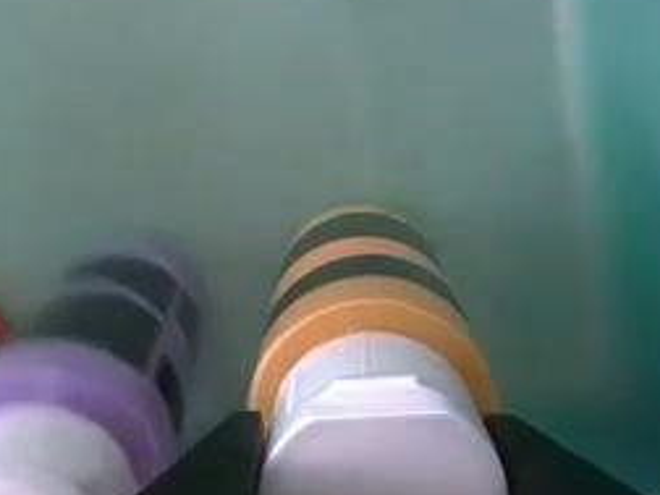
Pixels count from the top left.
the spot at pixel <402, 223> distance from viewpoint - 0.18 m
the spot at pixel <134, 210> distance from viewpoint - 0.18 m
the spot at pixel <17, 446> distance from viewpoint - 0.10 m
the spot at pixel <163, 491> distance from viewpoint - 0.08 m
